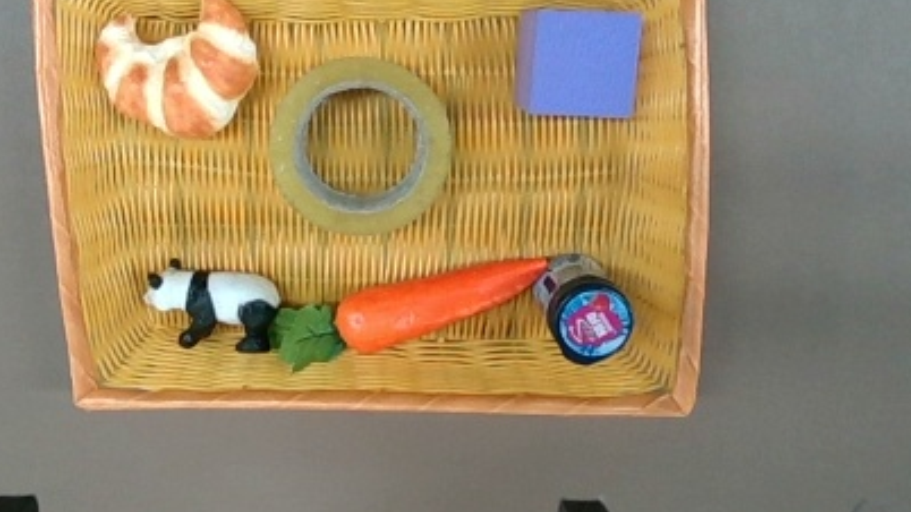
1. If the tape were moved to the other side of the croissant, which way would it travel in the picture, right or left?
left
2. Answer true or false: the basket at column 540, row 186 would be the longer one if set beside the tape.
true
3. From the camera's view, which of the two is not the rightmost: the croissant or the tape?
the croissant
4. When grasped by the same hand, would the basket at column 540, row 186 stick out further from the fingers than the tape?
yes
